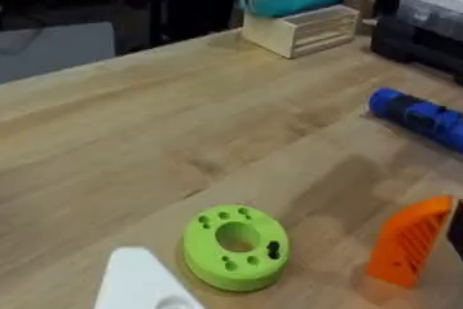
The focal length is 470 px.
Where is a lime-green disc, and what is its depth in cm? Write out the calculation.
Position in the image: (237, 243)
Opposite edges: (184, 248), (289, 248)
Size in the image = 289 − 184 = 105 px
Physical size ≈ 8.6 cm
Depth = focal length × physical size ÷ size in the image = 470 × 8.6 ÷ 105 = 38.5 cm
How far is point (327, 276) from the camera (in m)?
0.40
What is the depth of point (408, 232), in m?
0.36
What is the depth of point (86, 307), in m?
0.34
